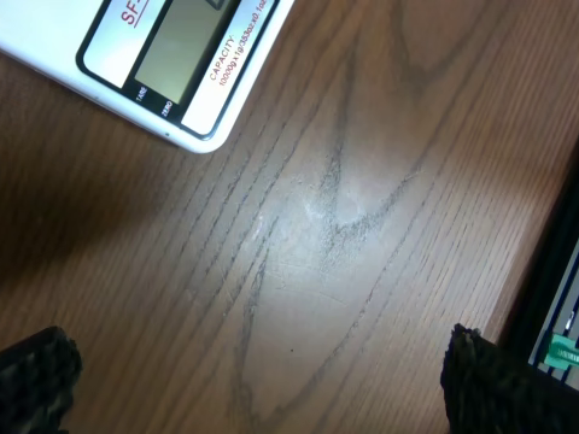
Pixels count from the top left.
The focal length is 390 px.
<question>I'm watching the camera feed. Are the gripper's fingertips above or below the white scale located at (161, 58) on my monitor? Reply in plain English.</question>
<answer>In the frame, the gripper's fingertips are below the white scale located at (161, 58).</answer>
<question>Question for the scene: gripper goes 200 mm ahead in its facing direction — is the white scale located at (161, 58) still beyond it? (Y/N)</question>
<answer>N</answer>
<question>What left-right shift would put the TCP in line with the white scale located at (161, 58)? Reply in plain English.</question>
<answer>Measured sideways from the fingers, the position of the white scale located at (161, 58) is 0.038 m left.</answer>
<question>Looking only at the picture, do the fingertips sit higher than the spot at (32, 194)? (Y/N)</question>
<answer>N.</answer>
